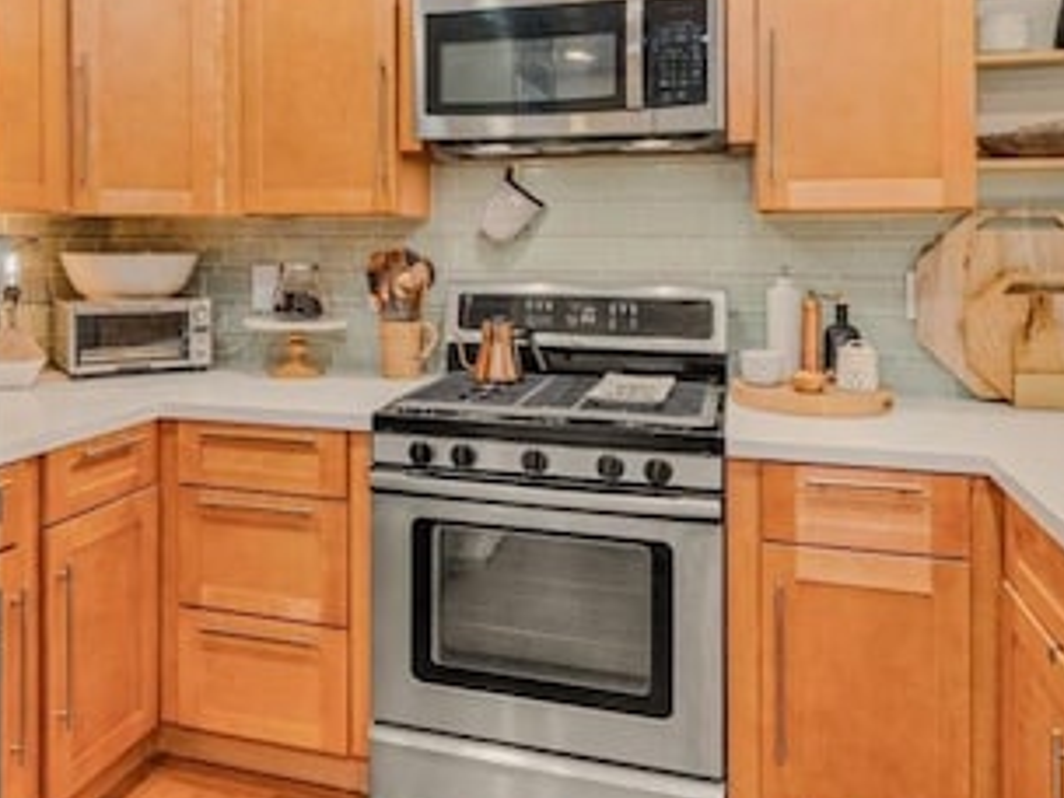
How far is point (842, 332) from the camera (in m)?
2.556
